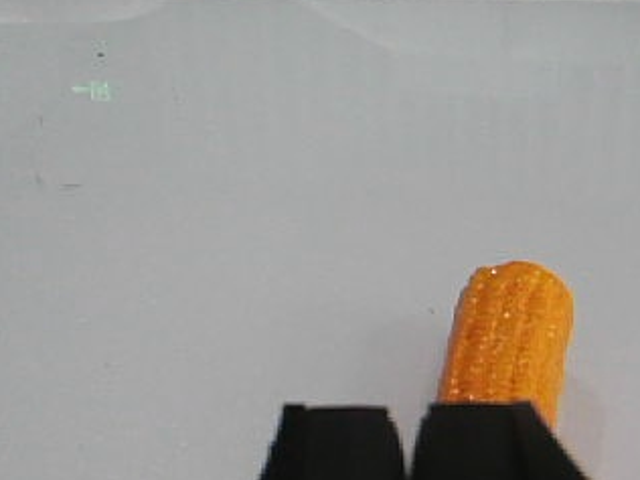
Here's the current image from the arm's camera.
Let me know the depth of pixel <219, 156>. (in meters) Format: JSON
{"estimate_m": 0.596}
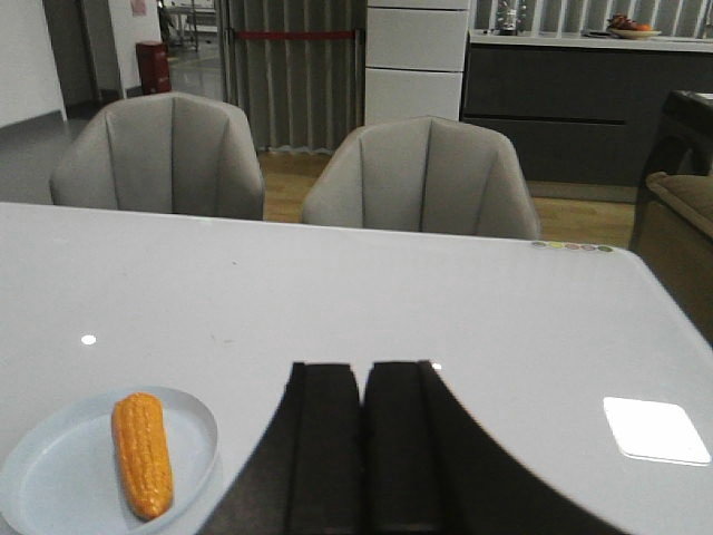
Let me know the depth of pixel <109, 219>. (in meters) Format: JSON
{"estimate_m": 1.042}
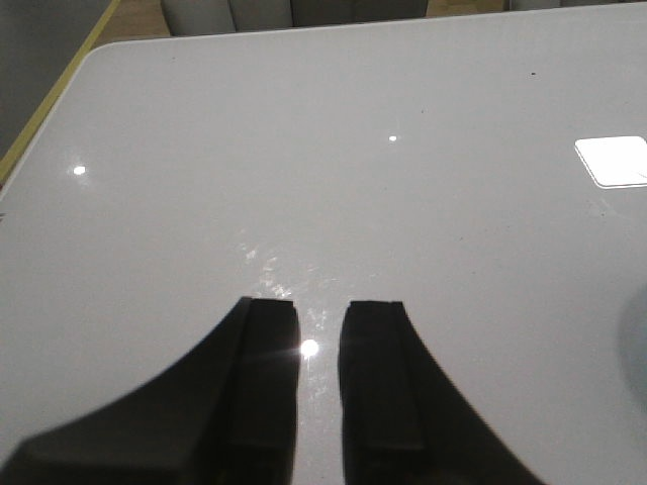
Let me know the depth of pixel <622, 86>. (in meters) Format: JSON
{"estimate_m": 0.596}
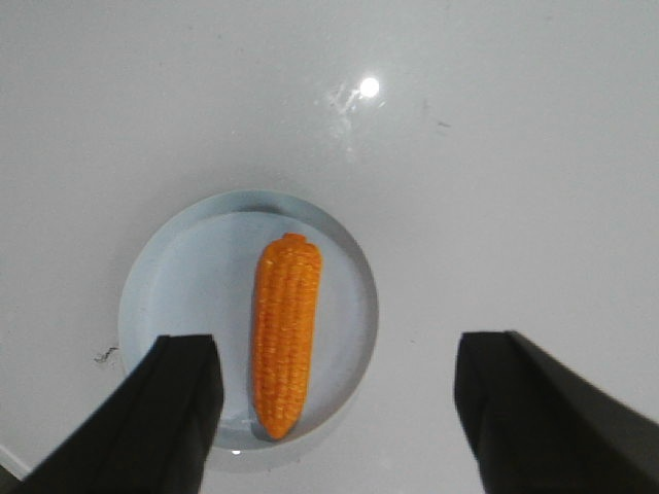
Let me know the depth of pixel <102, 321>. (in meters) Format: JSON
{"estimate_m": 0.371}
